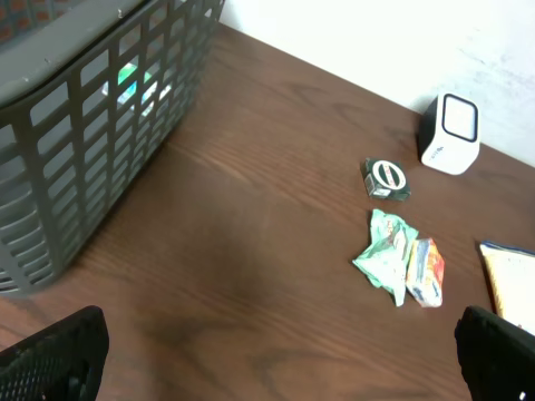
sideways and up-down fingertip shift to the grey basket at column 49, row 118 = left by 11.4 centimetres, up by 3.1 centimetres
TCP to the grey basket at column 49, row 118 along tool axis = 10.7 centimetres
